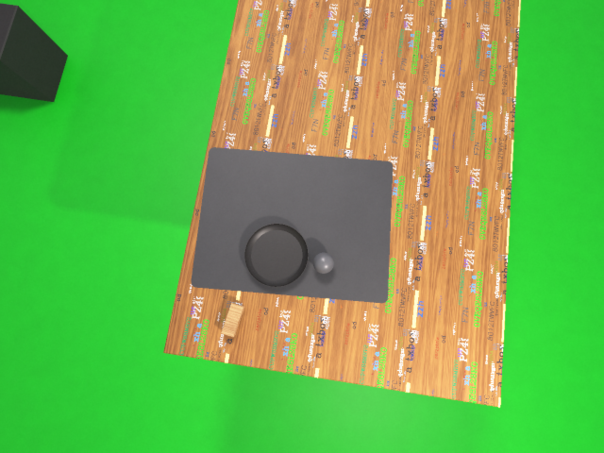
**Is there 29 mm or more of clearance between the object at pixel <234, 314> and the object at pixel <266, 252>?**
yes

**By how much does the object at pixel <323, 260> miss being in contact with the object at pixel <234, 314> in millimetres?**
163

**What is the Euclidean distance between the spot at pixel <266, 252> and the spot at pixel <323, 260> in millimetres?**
125

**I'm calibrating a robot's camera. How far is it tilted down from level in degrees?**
80

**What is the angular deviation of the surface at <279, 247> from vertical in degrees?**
90

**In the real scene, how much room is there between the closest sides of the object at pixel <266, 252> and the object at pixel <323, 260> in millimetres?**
11

